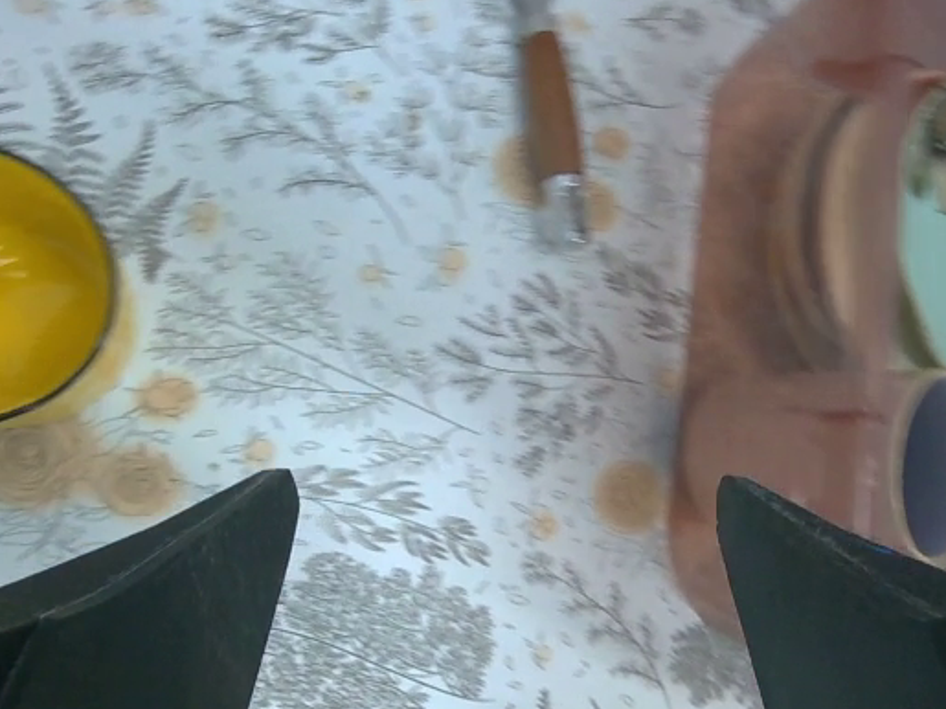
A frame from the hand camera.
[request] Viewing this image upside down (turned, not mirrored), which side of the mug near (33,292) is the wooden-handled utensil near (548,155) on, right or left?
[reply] left
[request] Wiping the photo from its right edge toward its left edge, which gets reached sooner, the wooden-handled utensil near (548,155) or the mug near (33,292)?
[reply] the wooden-handled utensil
